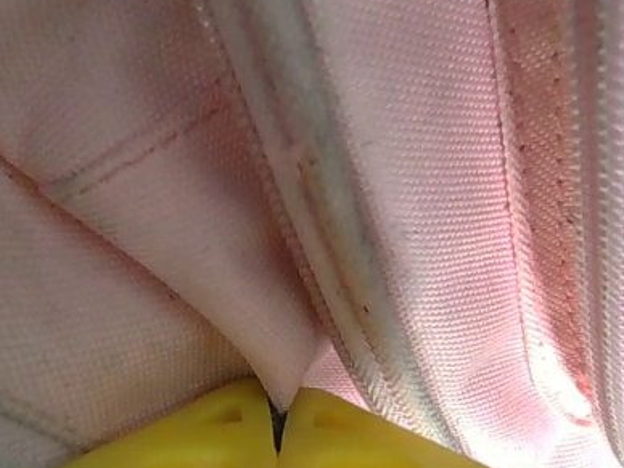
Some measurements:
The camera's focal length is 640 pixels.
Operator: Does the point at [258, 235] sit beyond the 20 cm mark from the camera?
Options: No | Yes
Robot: No
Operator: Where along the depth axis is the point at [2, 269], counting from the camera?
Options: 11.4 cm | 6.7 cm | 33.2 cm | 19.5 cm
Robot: 6.7 cm
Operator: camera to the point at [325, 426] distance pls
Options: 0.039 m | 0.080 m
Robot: 0.080 m
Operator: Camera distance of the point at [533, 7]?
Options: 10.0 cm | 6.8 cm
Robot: 6.8 cm
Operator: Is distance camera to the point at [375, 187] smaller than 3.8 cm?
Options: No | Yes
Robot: No
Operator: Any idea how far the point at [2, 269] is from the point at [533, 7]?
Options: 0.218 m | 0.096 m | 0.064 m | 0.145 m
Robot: 0.064 m
